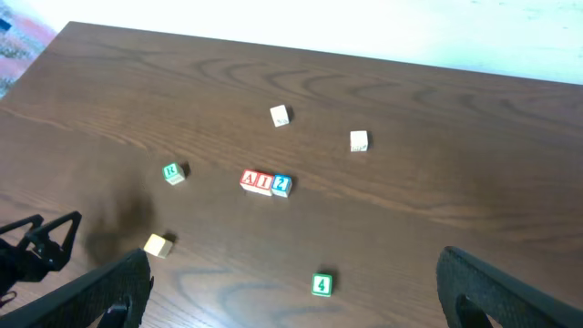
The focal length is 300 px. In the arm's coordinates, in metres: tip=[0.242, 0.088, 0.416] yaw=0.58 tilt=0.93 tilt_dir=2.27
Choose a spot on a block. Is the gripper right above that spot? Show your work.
Block: at (321, 279)
Going straight down, the gripper lands at: (330, 309)
Error right in the image ~ -0.010 m
Error up in the image ~ 0.043 m
Image right, in the arm's axes = (cos(yaw), sin(yaw)) = (cos(0.58), sin(0.58)) = (0.836, 0.548)
Image up, in the arm's axes = (-sin(yaw), cos(yaw)) = (-0.548, 0.836)
Move = error right * image right + error up * image up = -0.010 * (0.836, 0.548) + 0.043 * (-0.548, 0.836) = (-0.032, 0.030) m
Target = tip + move = (0.242, 0.088) + (-0.032, 0.030) = (0.210, 0.118) m
Distance to move = sqrt((-0.032)**2 + 0.030**2) = 0.044 m
Lined up (within 0.02 m)? 0.044 >= 0.02, so no
